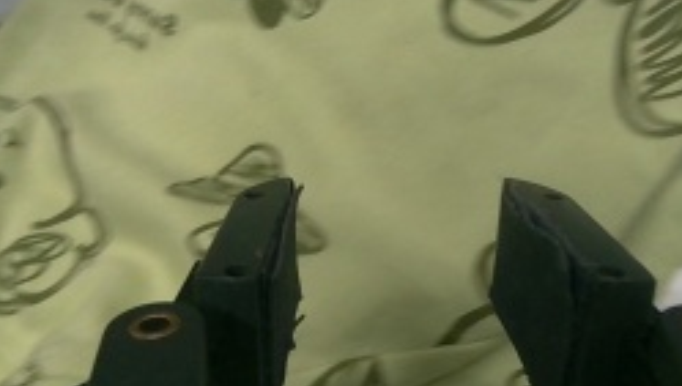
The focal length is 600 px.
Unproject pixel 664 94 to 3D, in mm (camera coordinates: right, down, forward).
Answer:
(89, -27, 163)

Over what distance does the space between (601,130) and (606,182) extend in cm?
1.7

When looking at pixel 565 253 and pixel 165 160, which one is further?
pixel 165 160

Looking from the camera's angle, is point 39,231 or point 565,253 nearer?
point 565,253

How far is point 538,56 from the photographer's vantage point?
177mm

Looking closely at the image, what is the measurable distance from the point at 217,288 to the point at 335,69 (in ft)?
0.407

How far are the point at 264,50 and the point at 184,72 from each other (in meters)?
0.028

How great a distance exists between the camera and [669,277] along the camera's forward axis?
0.139 meters

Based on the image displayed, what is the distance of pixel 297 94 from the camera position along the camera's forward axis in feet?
0.613

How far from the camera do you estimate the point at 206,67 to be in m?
0.199

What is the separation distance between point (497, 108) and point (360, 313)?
72mm

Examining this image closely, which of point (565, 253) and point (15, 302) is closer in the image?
point (565, 253)

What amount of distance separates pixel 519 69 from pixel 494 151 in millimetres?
29

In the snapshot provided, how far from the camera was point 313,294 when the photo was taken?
0.156m

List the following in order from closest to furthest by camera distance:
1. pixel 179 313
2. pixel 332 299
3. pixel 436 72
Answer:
pixel 179 313 → pixel 332 299 → pixel 436 72

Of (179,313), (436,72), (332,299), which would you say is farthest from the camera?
(436,72)

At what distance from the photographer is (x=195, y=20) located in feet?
0.690

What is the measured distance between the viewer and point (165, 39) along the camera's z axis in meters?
0.211

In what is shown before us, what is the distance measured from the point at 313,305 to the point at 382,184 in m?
0.039

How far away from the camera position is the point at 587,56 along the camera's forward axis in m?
0.174

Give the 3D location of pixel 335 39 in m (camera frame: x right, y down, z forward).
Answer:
(-0.002, -0.049, 0.191)

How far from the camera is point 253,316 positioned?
0.246 ft

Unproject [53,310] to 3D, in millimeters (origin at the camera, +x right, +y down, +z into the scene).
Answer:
(-81, 33, 168)
